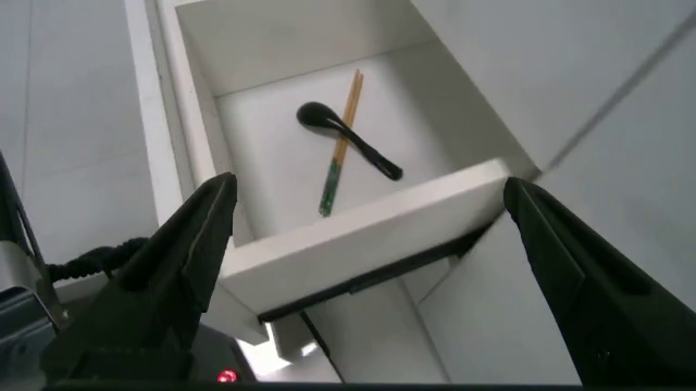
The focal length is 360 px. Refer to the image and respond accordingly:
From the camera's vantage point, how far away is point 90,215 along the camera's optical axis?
855 millimetres

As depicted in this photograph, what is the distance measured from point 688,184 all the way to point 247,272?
25.9 centimetres

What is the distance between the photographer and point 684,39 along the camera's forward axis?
154 mm

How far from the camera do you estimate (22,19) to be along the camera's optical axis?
121.4 centimetres

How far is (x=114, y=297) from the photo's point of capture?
0.071 meters

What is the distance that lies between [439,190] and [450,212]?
1.68 inches

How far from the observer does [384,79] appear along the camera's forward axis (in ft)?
1.797

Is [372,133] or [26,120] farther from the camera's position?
[26,120]

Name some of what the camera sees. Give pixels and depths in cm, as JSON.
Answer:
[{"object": "spoon", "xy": [346, 130], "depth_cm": 47.1}]

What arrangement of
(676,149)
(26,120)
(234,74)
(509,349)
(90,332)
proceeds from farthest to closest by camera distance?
1. (26,120)
2. (234,74)
3. (509,349)
4. (676,149)
5. (90,332)

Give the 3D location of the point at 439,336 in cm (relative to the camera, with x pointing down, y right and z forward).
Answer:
(21.9, 14.4, 53.8)

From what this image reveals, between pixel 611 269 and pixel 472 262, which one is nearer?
pixel 611 269

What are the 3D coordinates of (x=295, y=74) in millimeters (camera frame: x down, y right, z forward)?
(-174, -74, 521)

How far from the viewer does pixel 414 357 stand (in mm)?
661

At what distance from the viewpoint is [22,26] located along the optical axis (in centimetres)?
119.6

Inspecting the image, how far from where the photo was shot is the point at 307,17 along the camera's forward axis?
45.6 centimetres

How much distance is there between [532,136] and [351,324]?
64.3cm

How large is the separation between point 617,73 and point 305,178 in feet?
1.092
